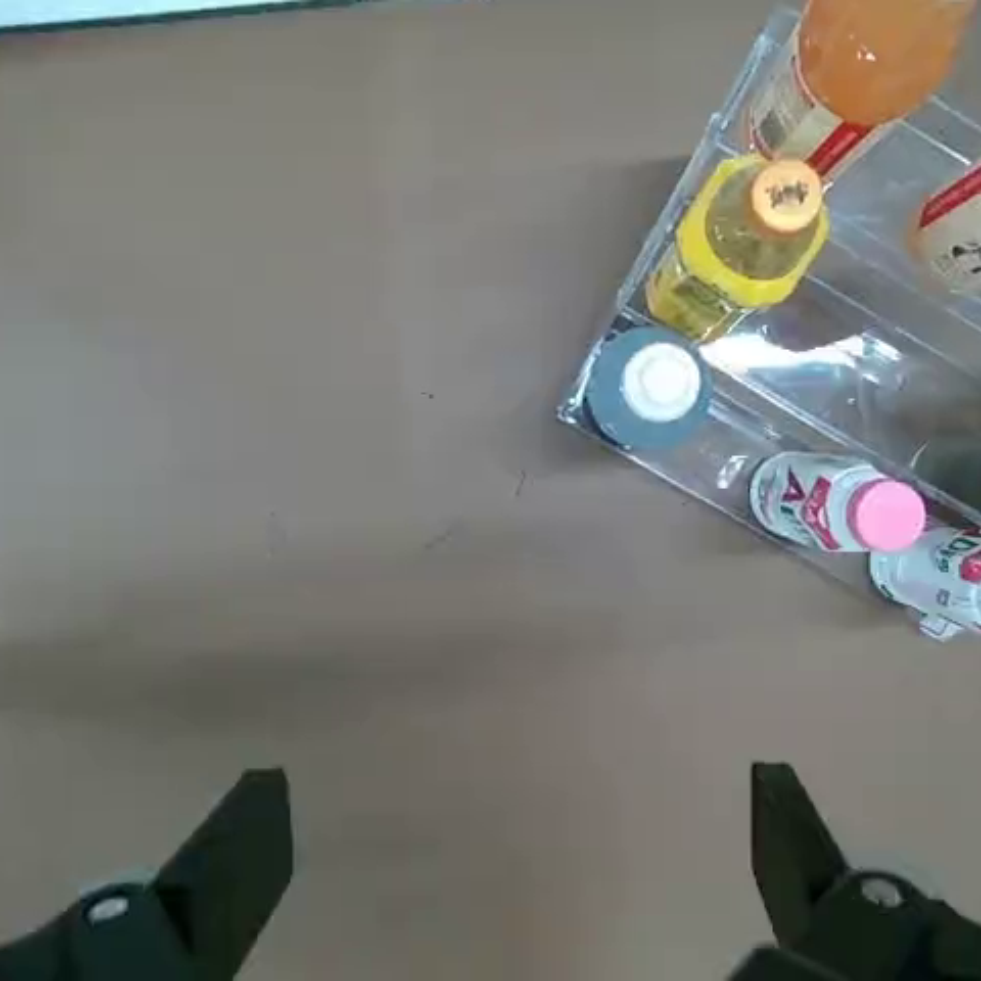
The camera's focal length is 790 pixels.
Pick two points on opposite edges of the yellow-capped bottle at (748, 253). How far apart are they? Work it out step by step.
Physical size ≈ 5.8 cm
Edge pixels: (687, 213), (795, 283)
Size in the image = sqrt((795 - 687)^2 + (283 - 213)^2) = 129 px
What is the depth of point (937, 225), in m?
0.39
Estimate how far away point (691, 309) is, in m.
0.45
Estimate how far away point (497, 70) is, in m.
0.60
